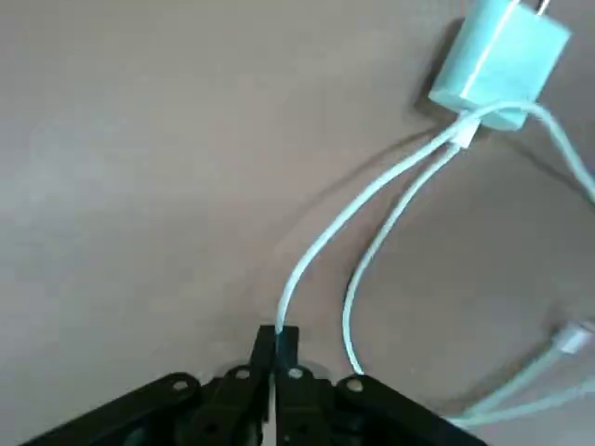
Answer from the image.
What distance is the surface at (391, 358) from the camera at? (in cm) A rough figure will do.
Around 23 cm.
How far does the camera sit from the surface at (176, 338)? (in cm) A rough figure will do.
22 cm from the camera.
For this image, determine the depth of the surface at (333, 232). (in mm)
About 203 mm.
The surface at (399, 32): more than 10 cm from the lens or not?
yes
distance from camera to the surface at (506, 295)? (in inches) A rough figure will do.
Somewhere near 9 in.
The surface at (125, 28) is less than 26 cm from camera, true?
yes
